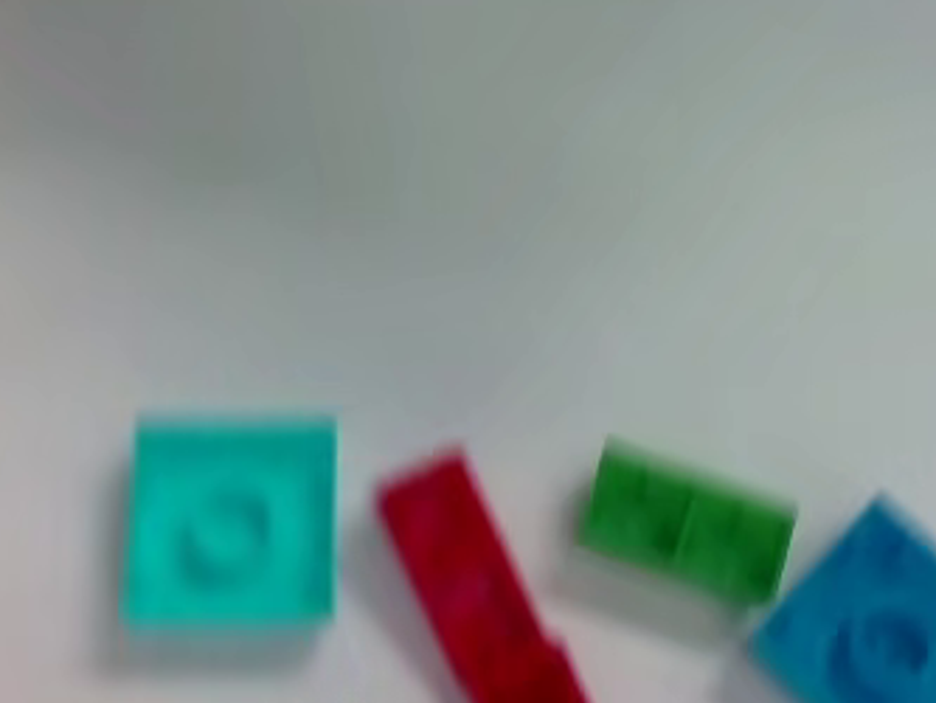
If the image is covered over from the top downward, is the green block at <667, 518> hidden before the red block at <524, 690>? yes
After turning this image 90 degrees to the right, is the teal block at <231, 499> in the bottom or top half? top
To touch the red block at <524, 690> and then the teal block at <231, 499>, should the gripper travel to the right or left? left
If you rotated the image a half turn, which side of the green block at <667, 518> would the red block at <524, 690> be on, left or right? right
